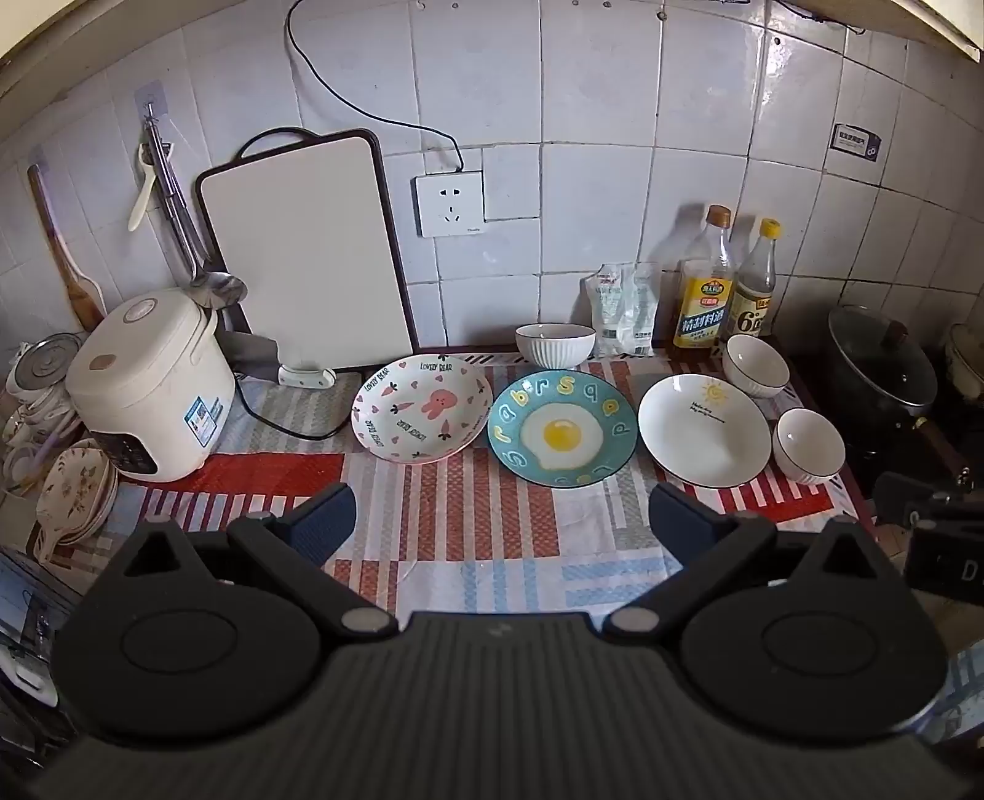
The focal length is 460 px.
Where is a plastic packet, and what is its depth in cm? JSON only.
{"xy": [620, 290], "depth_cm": 67.4}
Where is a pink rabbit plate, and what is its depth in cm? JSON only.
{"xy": [422, 409], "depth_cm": 65.9}
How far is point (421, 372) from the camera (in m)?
0.695
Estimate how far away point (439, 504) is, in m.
0.554
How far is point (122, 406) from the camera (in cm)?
43.9
